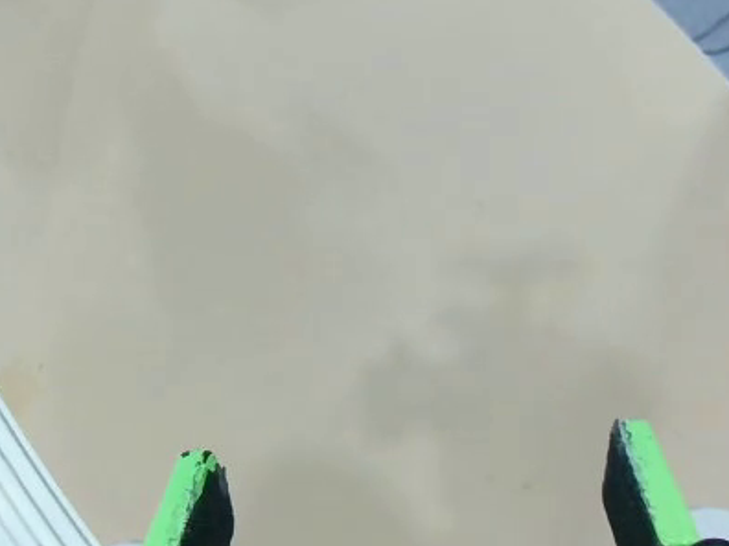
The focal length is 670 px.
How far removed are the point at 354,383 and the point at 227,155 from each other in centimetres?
19.3

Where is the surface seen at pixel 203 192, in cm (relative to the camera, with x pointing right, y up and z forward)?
(-12.0, 6.1, 48.4)

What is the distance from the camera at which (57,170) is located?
501 millimetres

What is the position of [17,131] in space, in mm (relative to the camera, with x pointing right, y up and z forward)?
(-298, 125, 510)

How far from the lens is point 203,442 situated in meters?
0.467

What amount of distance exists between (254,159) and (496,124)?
0.178 metres

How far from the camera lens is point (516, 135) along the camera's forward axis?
462 mm

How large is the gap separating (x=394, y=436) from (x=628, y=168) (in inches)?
10.03

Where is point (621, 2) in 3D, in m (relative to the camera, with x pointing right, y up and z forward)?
(0.201, 0.212, 0.462)

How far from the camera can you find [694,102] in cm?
44.8

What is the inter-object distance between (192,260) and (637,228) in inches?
12.79

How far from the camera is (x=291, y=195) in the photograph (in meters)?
0.476

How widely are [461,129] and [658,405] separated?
9.54 inches

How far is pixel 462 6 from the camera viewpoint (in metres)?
0.477

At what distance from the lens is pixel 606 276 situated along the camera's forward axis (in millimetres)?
445

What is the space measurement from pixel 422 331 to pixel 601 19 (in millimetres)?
276

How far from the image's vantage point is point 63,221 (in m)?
0.496

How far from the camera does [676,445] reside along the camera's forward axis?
0.428 m
